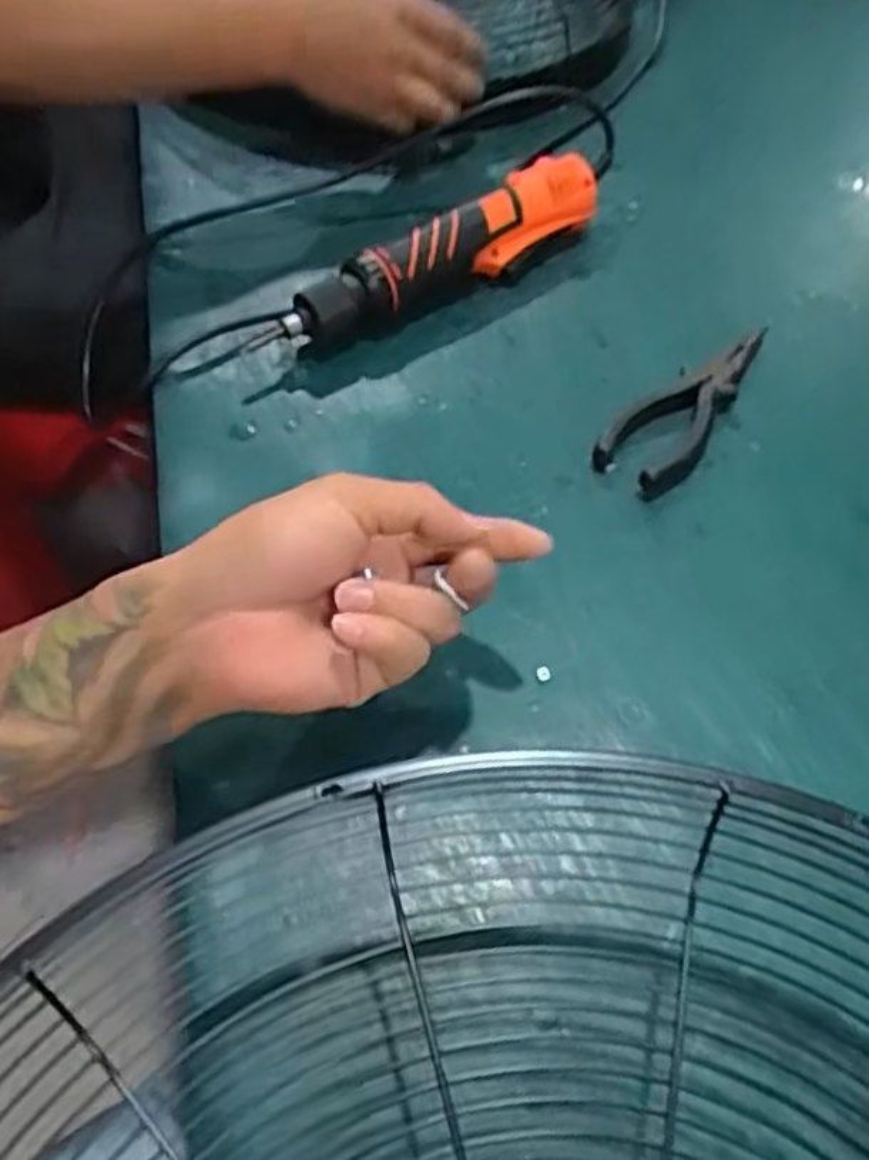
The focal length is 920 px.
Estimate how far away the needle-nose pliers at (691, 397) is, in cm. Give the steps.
Edges: (593, 469), (765, 329)
Actual span parallel to the image plane ≈ 12.7 cm
Apparent span = √((765 − 593)² + (469 − 329)²) = 222 px
Depth = focal length × actual span / apparent span = 920 × 12.7 / 222 = 52.6 cm
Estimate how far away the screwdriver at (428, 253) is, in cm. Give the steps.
Edges: (261, 341), (593, 168)
Actual span parallel to the image plane ≈ 23.3 cm
Apparent span = √((593 − 261)² + (341 − 168)²) = 374 px
Depth = focal length × actual span / apparent span = 920 × 23.3 / 374 = 57.3 cm
